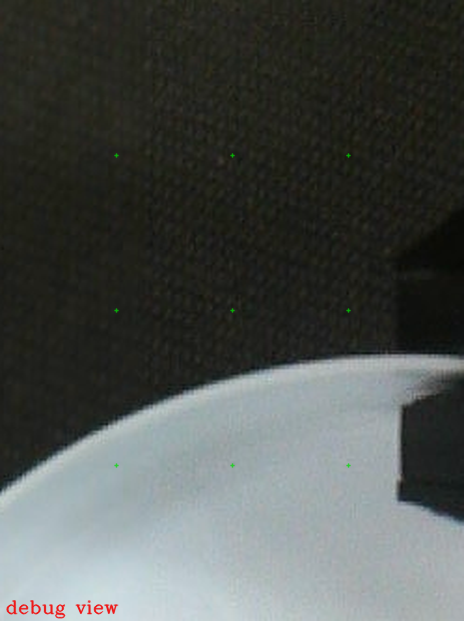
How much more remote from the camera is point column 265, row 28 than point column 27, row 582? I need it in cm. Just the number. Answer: 4.5
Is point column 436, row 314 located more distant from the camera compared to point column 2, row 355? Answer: Nope
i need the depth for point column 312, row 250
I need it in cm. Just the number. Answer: 15.1
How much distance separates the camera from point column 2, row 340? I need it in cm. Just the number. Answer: 15.3
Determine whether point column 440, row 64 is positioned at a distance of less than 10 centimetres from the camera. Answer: Nope
